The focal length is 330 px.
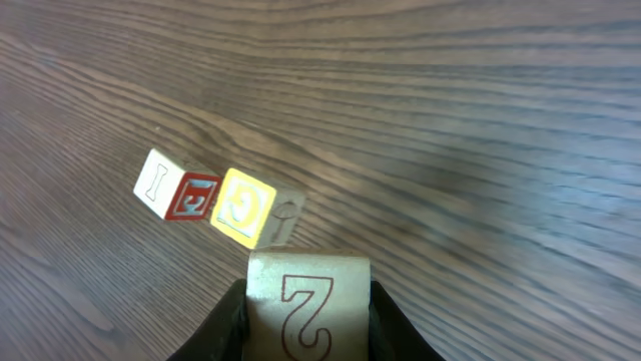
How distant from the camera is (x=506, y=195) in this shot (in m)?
0.131

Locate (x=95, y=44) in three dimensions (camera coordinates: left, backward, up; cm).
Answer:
(18.7, -27.1, 11.3)

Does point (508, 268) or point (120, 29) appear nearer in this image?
point (508, 268)

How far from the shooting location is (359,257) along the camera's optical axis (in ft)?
0.268

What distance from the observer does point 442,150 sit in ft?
0.472

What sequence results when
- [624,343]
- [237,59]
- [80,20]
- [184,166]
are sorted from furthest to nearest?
[80,20] → [237,59] → [184,166] → [624,343]

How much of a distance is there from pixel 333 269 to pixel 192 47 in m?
0.199

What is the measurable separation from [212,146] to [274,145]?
4.6 centimetres

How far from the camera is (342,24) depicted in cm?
17.2

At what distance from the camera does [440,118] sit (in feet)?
0.478

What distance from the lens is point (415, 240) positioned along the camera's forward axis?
0.145m

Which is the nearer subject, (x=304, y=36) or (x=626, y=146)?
(x=626, y=146)

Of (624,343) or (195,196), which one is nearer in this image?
(624,343)

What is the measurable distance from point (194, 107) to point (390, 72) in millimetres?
128

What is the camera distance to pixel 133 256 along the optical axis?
22.3cm

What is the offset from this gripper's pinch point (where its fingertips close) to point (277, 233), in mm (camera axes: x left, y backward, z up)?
(19, -64, 9)

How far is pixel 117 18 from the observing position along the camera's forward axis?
261 millimetres

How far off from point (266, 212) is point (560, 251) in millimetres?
117

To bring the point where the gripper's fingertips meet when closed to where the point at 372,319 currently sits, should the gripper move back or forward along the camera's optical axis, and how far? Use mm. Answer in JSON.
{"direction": "back", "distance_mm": 17}

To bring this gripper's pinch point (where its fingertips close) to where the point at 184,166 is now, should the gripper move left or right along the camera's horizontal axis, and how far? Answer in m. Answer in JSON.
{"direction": "left", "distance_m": 0.072}

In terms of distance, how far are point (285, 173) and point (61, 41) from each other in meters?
0.276

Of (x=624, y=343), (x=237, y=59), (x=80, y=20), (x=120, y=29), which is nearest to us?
(x=624, y=343)

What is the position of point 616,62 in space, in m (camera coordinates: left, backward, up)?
(-0.112, -0.121, 0.044)

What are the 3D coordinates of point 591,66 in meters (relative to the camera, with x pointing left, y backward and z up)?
(-0.105, -0.124, 0.043)

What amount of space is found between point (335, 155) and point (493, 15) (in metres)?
0.094

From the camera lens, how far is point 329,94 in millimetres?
171

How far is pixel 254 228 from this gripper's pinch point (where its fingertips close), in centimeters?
6.0
